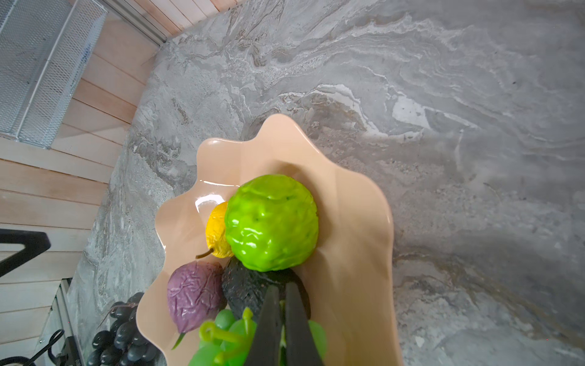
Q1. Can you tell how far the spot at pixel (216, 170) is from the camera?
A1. about 0.229 meters

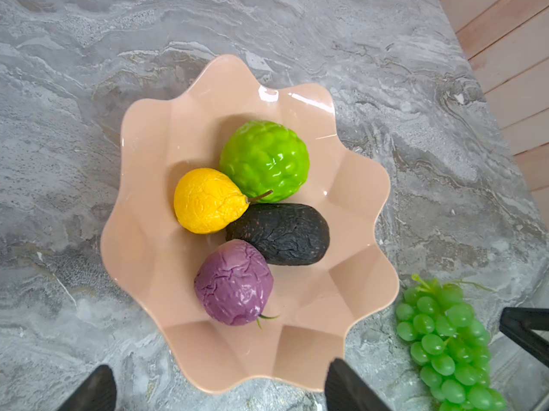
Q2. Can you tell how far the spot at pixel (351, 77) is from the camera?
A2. about 0.419 meters

